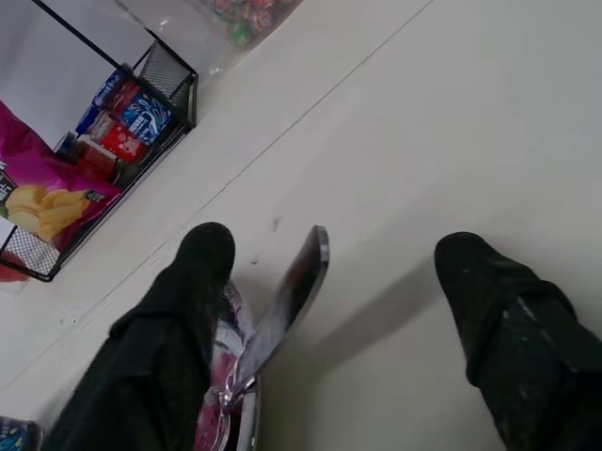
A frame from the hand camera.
The camera sees the spot at pixel [78, 128] at a depth of 42.7 cm.
The nearer to the camera, of the spot at pixel [425, 180] and the spot at pixel [57, 269], is the spot at pixel [425, 180].
The real-world distance between the spot at pixel [78, 128] and the spot at pixel [57, 269] is approximately 18.8 cm.
From where the picture was taken, the spot at pixel [365, 85] is about 20.4 cm away.
Weighing the spot at pixel [548, 216] against the spot at pixel [159, 386] for camera distance, the nearer is the spot at pixel [159, 386].
The spot at pixel [264, 212] appears at a camera distance of 20.2 cm.
The 3D distance between the spot at pixel [159, 386] and the spot at pixel [425, 180] comes to 10.9 cm.
